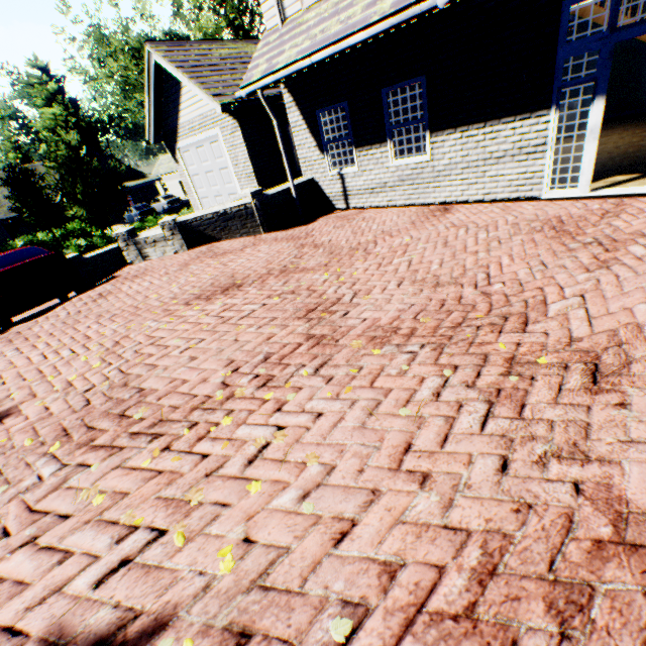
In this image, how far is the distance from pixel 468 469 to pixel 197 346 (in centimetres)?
331

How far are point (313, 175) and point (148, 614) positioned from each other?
997 cm

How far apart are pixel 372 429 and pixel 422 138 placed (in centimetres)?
747

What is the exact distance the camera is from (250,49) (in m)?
12.5

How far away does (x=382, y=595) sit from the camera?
162 cm

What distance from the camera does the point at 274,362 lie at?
3.51m

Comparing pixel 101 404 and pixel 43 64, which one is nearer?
pixel 101 404

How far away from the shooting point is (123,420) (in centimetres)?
314

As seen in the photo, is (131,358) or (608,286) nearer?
(608,286)

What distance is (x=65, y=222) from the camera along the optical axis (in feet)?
79.8

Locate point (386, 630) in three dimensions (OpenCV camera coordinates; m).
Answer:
(0.29, 1.43, 1.50)

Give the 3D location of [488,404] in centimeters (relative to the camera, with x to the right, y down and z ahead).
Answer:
(128, 63, 250)

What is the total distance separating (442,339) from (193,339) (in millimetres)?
3102

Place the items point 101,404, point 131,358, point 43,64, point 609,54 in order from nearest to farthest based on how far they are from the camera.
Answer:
point 101,404, point 131,358, point 609,54, point 43,64

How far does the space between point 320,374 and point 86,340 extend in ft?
13.5

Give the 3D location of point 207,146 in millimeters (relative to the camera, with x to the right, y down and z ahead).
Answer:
(-4364, -6650, 12195)

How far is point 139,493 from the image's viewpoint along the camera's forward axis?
7.86ft

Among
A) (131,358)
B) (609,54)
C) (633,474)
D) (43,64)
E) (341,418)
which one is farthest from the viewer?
(43,64)

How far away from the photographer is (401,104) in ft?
24.6

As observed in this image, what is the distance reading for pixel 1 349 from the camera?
5.65m

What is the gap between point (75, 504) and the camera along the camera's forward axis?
2.41 meters

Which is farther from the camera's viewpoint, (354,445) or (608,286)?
(608,286)

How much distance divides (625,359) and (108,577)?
158 inches
